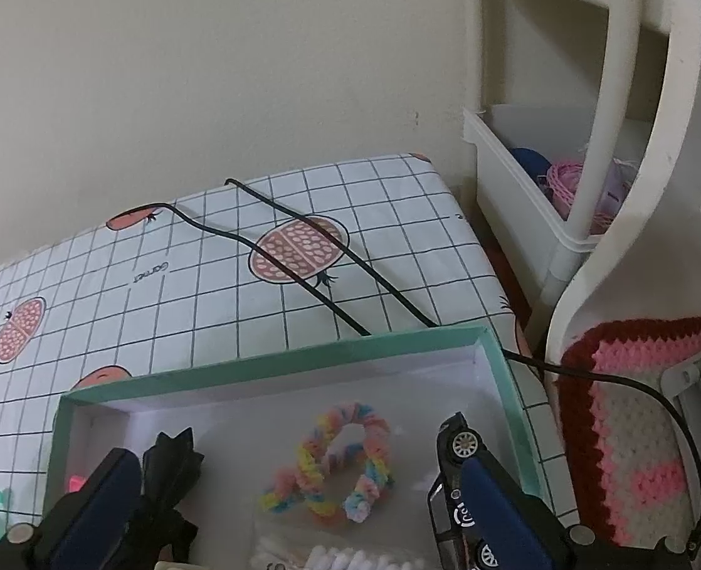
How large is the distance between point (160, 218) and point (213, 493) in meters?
0.242

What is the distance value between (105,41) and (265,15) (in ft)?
0.463

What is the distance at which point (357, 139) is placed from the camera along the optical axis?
35.2 cm

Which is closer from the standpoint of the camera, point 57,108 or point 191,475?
point 191,475

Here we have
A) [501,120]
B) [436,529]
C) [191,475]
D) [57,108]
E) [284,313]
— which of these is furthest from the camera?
[501,120]

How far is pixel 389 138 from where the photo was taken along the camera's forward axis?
355 mm

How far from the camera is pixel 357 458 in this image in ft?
0.521

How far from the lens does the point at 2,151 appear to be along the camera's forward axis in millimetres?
268

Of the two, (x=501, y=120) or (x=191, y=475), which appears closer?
(x=191, y=475)

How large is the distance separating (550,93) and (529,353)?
319mm

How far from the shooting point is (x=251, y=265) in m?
0.251

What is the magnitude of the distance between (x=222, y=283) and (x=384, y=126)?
21.6 cm

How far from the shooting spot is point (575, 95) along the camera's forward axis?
1.142 feet

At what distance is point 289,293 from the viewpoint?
0.231 m

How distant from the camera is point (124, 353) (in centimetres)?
21.4

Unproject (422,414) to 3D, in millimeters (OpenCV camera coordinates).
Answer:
(35, 60, 171)

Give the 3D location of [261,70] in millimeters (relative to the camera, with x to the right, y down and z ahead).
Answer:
(-70, -189, 292)
